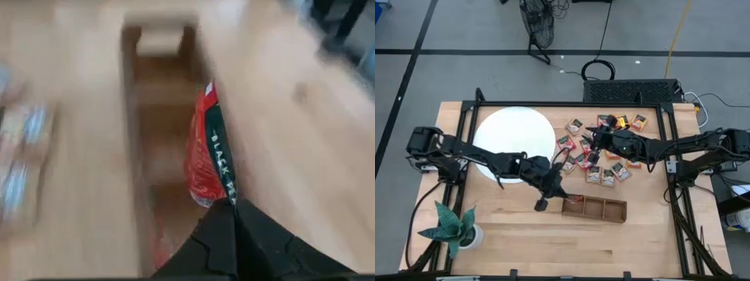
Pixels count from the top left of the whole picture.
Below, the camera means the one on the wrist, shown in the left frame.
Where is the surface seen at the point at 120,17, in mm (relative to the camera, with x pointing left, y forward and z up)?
(84, 404, 155)

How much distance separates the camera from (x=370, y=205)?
260 millimetres

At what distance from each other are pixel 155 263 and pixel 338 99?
263mm

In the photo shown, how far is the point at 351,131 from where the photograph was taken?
314 mm

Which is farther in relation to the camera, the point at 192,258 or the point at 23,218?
the point at 23,218

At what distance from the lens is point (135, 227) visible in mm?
231

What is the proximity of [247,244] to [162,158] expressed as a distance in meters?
0.196

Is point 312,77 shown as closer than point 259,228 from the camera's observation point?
No

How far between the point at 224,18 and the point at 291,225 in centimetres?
29.8

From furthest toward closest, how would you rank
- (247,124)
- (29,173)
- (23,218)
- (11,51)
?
(11,51), (247,124), (29,173), (23,218)

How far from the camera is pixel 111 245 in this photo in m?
0.221

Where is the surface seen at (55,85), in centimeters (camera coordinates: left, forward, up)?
(13.1, 31.8, 5.5)

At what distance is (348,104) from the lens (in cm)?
33.9

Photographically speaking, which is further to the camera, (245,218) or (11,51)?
(11,51)

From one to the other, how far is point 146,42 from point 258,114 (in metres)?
0.161

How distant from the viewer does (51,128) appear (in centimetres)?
28.2

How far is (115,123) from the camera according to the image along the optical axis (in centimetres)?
29.3

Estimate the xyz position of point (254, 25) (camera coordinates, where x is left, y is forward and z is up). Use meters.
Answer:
(-0.090, 0.422, 0.153)

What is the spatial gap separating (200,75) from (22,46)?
20.5 cm

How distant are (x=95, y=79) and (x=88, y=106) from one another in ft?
0.128

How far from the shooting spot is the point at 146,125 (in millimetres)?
269

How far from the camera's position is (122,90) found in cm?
32.0

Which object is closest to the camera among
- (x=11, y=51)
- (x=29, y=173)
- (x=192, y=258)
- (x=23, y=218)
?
(x=192, y=258)
